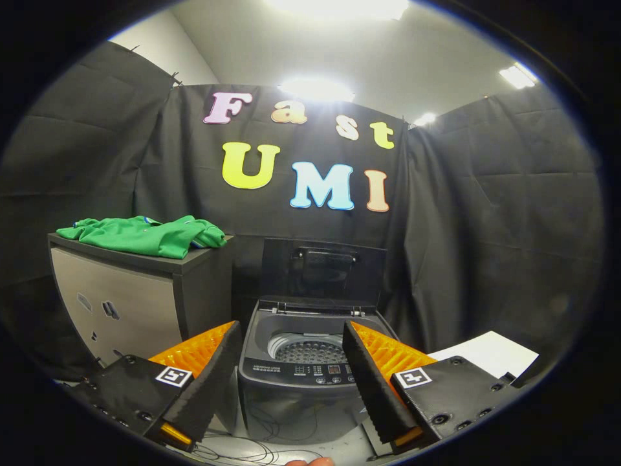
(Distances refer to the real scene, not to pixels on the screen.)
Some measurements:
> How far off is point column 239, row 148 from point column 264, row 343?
Roughly 108.4 cm.
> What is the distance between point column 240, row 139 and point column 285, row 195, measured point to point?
Roughly 47.2 cm.
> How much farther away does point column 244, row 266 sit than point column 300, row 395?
Roughly 75.3 cm.
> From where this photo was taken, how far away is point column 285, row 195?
Roughly 111.4 cm.
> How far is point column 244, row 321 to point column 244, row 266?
Roughly 35.6 cm.
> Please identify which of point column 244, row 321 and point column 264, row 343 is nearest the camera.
Point column 264, row 343.
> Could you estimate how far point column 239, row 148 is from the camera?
Roughly 104.9 cm.
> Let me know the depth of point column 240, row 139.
Roughly 105.6 cm.
